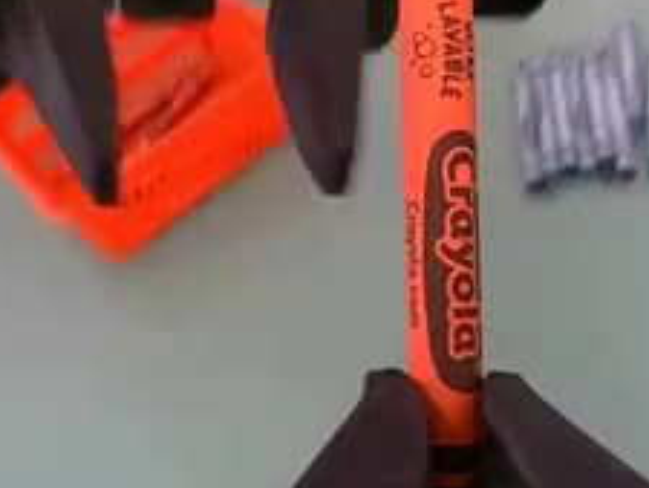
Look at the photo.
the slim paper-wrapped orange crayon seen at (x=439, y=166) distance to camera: 99 mm.
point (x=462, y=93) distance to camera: 100 mm.
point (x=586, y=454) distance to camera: 81 mm.
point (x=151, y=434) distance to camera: 414 mm.
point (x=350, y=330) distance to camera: 426 mm.
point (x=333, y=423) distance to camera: 396 mm.
